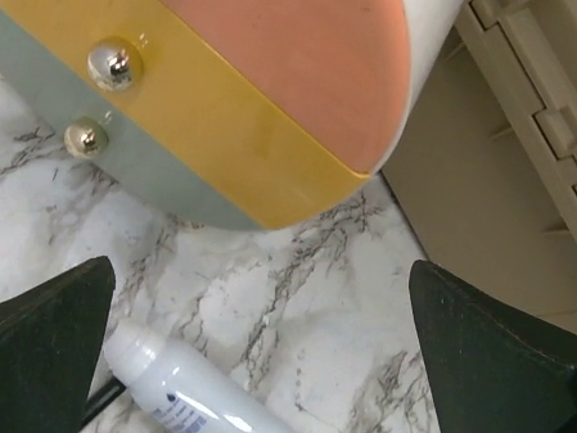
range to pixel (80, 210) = 0.321 m
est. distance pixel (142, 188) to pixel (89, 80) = 0.085 m
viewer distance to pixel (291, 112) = 0.198 m
